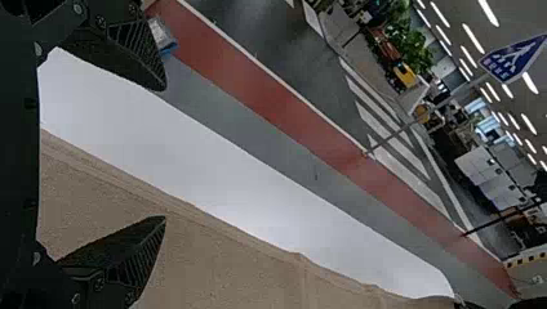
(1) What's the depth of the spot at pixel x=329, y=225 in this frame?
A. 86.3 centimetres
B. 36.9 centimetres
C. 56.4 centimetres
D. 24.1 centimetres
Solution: C
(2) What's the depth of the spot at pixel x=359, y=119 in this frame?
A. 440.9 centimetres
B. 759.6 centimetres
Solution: A
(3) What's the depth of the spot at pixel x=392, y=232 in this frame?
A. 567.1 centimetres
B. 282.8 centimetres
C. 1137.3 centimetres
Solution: B
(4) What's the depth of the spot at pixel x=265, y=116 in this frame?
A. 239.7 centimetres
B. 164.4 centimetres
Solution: A
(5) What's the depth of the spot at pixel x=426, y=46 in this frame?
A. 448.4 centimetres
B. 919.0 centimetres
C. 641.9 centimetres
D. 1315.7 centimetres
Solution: C
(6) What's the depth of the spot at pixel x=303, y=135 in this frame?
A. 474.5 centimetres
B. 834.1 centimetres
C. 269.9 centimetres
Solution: C
